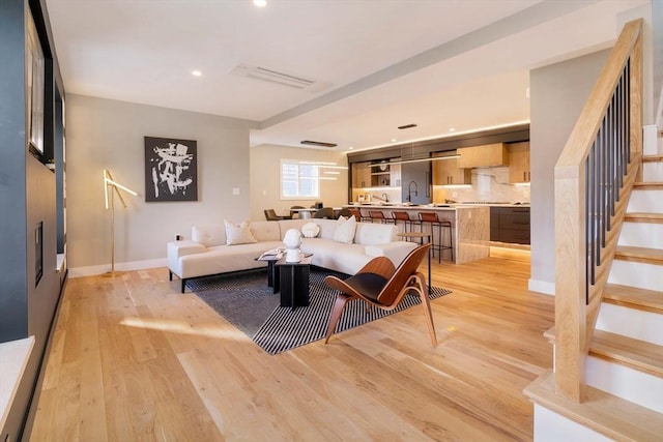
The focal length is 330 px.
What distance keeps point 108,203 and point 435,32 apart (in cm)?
499

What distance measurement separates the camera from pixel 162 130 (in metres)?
5.57

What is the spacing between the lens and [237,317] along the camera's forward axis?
3131 millimetres

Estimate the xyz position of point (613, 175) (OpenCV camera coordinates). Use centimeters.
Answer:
(161, -26, 190)

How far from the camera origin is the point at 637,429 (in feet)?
3.64

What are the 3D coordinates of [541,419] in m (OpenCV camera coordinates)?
(0.81, 0.77, 1.29)

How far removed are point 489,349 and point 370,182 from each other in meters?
8.71

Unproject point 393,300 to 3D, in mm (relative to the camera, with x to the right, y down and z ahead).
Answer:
(465, 601, 2514)

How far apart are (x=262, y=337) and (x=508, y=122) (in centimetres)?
667

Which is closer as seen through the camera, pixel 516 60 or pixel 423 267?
pixel 516 60

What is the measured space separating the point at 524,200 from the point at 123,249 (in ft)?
26.5

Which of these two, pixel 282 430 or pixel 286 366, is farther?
pixel 286 366

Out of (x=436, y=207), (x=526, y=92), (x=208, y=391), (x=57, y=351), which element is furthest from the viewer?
(x=436, y=207)

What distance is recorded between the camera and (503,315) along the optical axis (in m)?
3.14

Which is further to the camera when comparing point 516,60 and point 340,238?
point 340,238

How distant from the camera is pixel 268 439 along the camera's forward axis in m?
1.55

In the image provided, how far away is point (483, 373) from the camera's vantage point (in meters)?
2.11

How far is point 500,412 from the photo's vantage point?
1721 mm

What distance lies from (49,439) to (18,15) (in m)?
2.10

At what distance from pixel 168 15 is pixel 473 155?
6.84 metres

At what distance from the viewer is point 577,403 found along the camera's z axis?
1.23m

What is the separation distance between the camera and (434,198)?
9031 millimetres

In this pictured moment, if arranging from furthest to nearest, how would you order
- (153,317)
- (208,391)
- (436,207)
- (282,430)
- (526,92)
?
(436,207) → (526,92) → (153,317) → (208,391) → (282,430)
